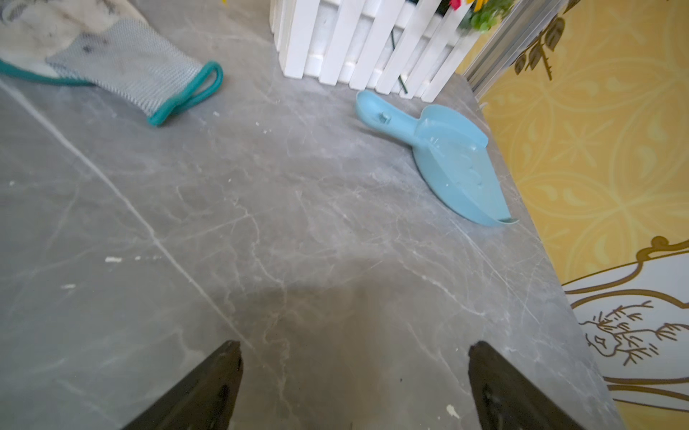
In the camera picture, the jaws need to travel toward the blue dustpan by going up.
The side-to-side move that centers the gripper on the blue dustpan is 11.6 cm right.
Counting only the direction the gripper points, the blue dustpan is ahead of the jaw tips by 23.6 cm.
